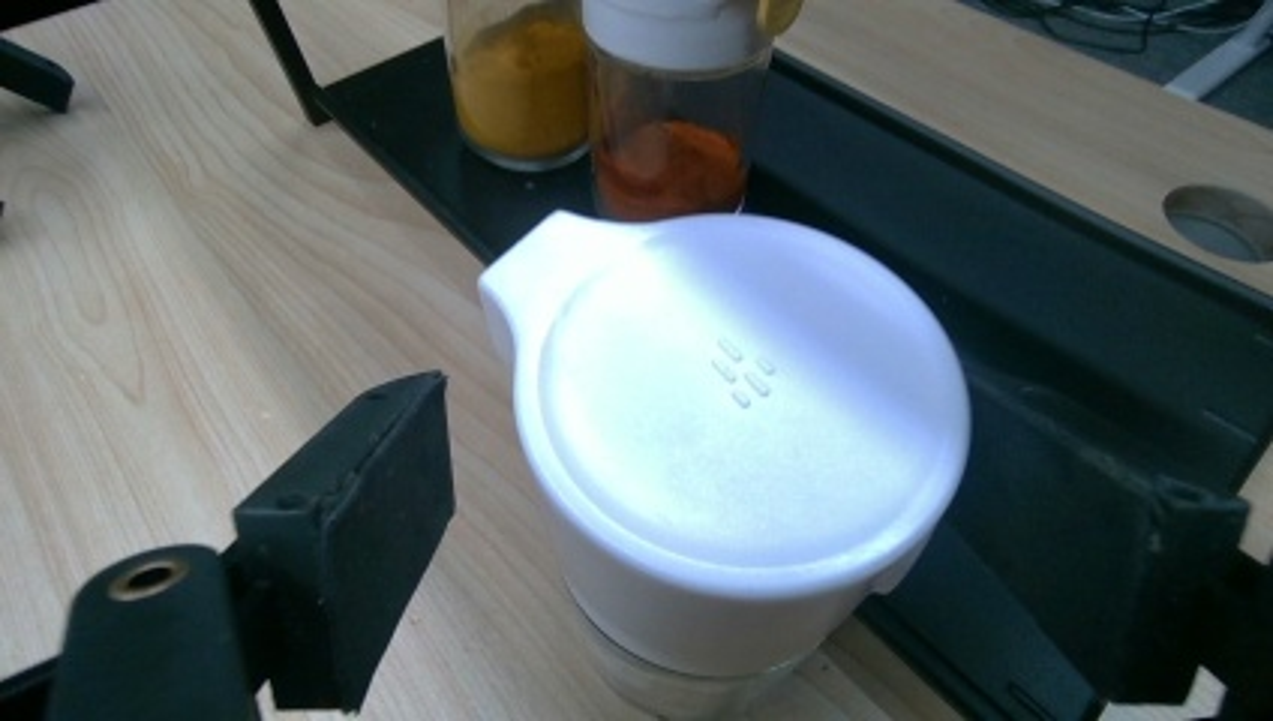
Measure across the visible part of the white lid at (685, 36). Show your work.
Physical size ≈ 5.1 cm
Edge pixels: (589, 36), (767, 36)
Size in pixels = 767 - 589 = 178 px
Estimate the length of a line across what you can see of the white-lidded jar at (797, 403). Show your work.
Physical size ≈ 5.7 cm
Edge pixels: (542, 485), (954, 354)
Size in pixels = sqrt((954 - 542)^2 + (485 - 354)^2) = 432 px
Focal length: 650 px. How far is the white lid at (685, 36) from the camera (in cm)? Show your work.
Distance from the camera = focal length * physical size / size in pixels = 650 * 5.1 / 178 = 18.6 cm
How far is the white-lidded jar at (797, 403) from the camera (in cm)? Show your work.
Distance from the camera = focal length * physical size / size in pixels = 650 * 5.7 / 432 = 8.6 cm
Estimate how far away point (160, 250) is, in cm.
28.0
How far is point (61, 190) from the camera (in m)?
0.303
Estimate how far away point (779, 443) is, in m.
0.079
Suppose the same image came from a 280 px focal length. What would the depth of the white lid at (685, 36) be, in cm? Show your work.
Distance from the camera = focal length * physical size / size in pixels = 280 * 5.1 / 178 = 8.0 cm
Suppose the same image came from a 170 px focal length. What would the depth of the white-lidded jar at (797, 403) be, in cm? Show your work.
Distance from the camera = focal length * physical size / size in pixels = 170 * 5.7 / 432 = 2.2 cm
